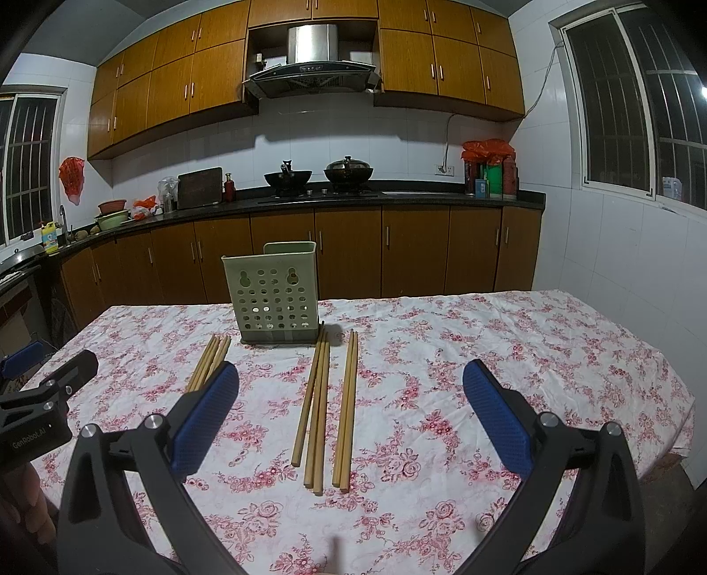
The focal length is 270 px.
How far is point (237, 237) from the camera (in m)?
1.50
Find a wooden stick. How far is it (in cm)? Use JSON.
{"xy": [325, 376], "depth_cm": 33.4}
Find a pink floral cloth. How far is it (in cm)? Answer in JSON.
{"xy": [431, 484], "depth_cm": 18.8}
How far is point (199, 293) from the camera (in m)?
1.62
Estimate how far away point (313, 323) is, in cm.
40.6
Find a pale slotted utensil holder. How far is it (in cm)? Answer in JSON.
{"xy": [273, 286], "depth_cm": 37.4}
